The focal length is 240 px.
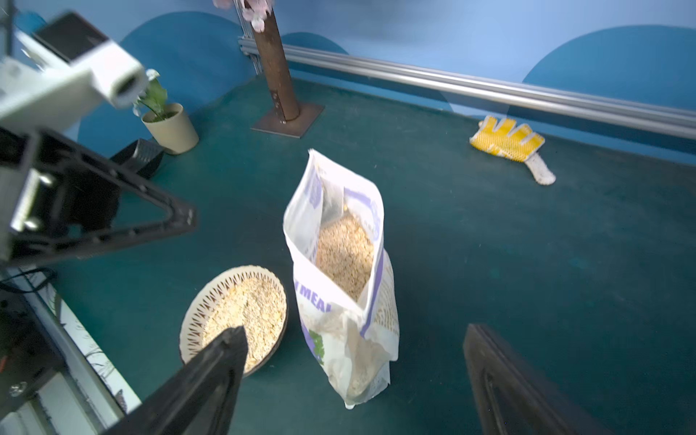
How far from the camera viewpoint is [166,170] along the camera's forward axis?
0.537 metres

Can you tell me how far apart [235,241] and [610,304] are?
0.531m

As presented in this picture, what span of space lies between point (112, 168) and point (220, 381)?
0.468 feet

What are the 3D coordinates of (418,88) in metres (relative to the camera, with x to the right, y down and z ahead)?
(0.181, -0.284, 0.623)

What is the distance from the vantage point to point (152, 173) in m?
0.520

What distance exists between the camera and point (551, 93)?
1.534 ft

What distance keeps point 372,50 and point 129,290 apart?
0.678m

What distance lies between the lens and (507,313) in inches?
12.16

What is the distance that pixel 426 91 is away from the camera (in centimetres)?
61.9

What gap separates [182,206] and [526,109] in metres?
0.651

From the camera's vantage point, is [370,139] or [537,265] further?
[370,139]

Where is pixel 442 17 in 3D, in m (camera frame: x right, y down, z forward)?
(0.197, -0.371, 0.508)

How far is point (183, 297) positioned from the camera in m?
0.346

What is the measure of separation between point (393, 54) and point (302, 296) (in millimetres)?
619

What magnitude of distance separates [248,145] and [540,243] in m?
0.596

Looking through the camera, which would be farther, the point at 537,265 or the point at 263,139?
the point at 263,139

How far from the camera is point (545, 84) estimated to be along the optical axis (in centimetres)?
48.1

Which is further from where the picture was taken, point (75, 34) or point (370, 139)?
point (370, 139)

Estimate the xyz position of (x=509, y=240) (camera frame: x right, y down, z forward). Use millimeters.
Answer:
(249, 47, 376)

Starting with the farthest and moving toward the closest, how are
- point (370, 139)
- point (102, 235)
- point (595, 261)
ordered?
point (370, 139), point (595, 261), point (102, 235)

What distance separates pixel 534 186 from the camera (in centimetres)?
44.4

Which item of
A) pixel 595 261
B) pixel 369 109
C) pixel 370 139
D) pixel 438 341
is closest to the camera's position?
pixel 438 341

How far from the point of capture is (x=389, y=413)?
254mm
